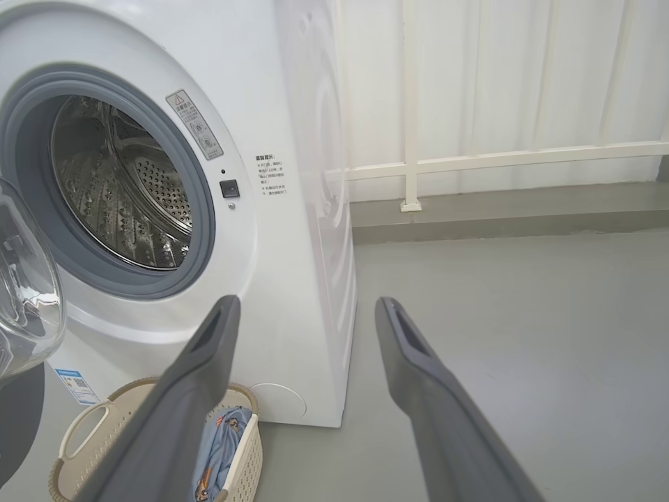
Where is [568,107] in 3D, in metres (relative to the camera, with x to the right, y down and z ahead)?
(0.750, -0.462, 1.210)

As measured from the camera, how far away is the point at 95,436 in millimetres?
520

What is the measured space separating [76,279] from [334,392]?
1.598 feet

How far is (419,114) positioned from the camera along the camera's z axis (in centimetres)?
128.8

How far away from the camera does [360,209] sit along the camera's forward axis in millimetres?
1442

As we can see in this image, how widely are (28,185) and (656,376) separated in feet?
3.852

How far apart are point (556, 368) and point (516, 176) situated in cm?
89.4

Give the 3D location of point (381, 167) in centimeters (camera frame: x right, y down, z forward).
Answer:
(16.6, -30.9, 132.9)

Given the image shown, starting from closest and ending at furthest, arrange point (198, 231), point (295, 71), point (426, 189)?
point (295, 71)
point (198, 231)
point (426, 189)

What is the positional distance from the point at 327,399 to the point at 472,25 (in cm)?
119.3

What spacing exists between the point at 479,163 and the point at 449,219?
23.4cm

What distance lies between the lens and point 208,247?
484 mm

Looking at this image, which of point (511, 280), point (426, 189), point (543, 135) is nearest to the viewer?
point (511, 280)

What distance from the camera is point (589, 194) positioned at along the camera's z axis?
1322 mm

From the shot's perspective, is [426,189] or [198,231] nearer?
[198,231]

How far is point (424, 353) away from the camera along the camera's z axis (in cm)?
8.5

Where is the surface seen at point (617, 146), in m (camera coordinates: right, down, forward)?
(0.926, -0.341, 1.229)

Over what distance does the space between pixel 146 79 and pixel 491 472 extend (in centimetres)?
47.5

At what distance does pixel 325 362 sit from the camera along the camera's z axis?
53.4 cm

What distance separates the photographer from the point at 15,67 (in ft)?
1.294

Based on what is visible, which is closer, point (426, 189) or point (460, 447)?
point (460, 447)

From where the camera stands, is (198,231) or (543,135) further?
(543,135)

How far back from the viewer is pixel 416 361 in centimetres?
8.1
